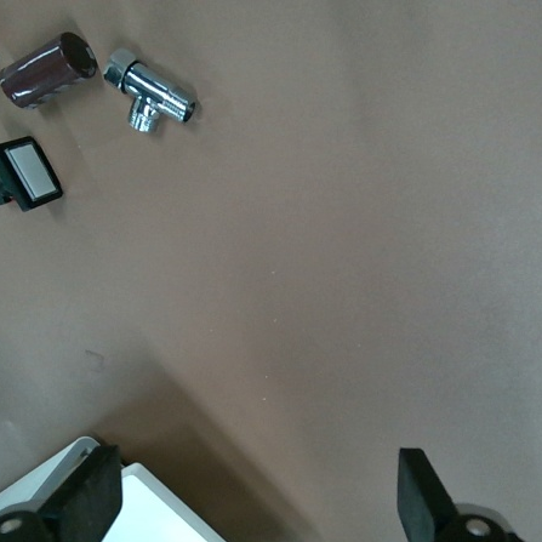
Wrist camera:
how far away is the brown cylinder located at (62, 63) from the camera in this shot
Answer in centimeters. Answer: 29.8 centimeters
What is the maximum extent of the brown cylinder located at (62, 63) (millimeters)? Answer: 66 millimeters
